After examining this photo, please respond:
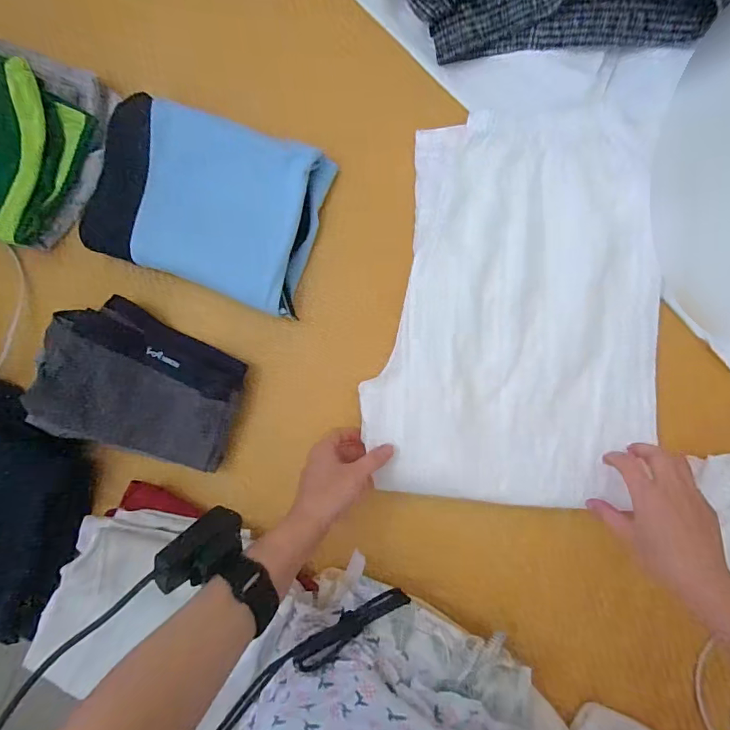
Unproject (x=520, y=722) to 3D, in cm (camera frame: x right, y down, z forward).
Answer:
(14.8, 33.9, 44.8)

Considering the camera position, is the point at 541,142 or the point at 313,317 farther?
the point at 313,317

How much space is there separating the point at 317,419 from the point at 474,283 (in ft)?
0.798

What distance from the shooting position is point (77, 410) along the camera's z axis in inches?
20.46

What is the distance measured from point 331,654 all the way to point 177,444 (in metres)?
0.267

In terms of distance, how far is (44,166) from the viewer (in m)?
0.546

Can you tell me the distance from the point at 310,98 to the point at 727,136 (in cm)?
42.8

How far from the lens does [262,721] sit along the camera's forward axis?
45.8 cm

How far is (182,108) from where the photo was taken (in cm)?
51.4

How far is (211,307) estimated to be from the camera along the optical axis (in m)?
0.571

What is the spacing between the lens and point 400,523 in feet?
1.790

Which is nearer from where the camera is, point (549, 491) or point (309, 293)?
point (549, 491)

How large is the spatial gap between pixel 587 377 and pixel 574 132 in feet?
0.820

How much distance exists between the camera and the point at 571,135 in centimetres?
48.0

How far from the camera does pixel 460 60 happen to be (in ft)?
1.713

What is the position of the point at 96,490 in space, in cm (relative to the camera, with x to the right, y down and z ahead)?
(-33.3, 15.6, 58.8)

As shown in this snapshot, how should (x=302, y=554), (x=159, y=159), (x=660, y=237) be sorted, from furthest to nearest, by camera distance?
1. (x=159, y=159)
2. (x=660, y=237)
3. (x=302, y=554)

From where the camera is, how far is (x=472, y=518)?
21.51 inches

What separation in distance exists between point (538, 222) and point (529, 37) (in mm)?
202

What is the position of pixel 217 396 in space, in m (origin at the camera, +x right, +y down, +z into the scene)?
(-0.164, 0.035, 0.527)

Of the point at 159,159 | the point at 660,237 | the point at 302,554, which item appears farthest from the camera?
the point at 159,159

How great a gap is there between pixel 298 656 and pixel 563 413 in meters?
0.356

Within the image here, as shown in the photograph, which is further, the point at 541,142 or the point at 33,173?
the point at 33,173
